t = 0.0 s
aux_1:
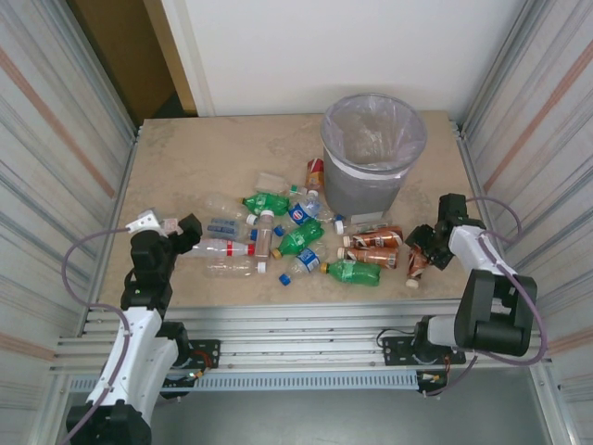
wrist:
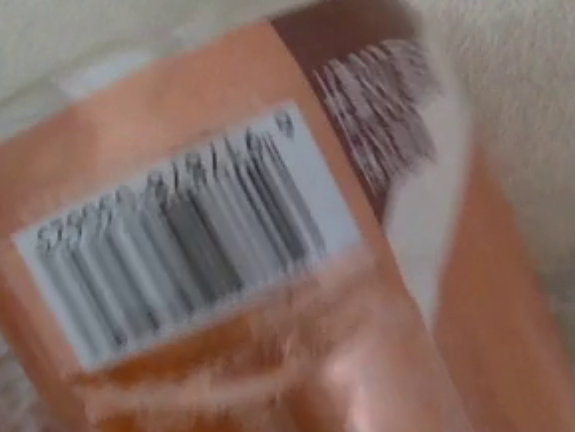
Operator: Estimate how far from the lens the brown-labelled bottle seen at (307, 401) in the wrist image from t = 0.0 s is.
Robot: Approximately 7.2 cm.
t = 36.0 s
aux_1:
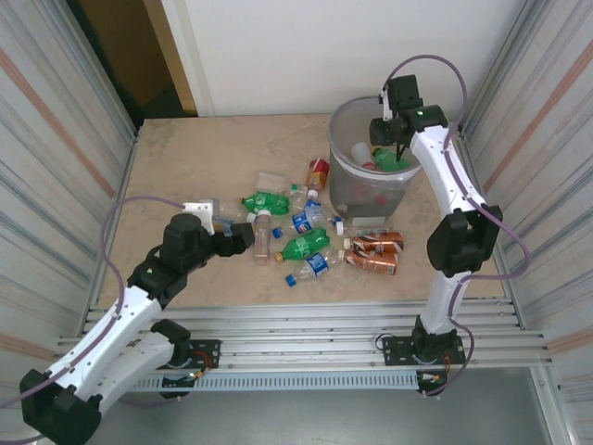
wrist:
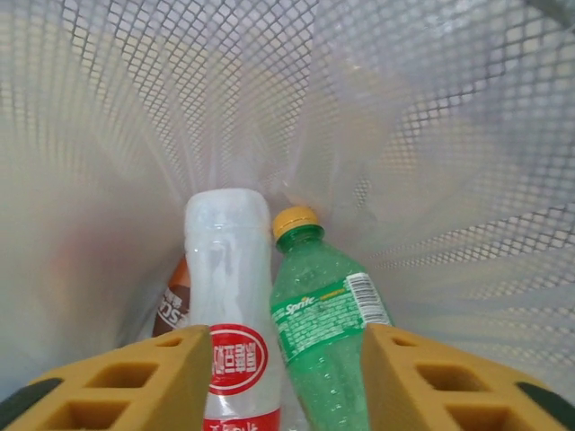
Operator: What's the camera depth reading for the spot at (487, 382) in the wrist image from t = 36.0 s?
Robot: Maybe 6.3 cm.
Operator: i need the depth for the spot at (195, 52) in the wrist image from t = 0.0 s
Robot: The camera is 7.4 cm from the spot at (195, 52) in the wrist image from t = 0.0 s.
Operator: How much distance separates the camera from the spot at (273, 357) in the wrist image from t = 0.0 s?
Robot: Roughly 7.3 cm from the viewpoint.
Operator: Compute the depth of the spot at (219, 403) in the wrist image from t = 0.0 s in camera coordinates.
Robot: Roughly 7.3 cm.
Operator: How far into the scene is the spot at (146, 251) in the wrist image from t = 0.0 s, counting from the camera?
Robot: Looks like 7.3 cm.
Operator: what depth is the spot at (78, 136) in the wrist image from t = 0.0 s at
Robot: That's 7.4 cm.
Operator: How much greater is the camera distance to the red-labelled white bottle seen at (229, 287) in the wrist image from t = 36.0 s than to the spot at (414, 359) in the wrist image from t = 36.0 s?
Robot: Looks like 12.0 cm.
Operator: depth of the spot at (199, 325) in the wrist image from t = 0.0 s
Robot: Roughly 7.3 cm from the viewpoint.
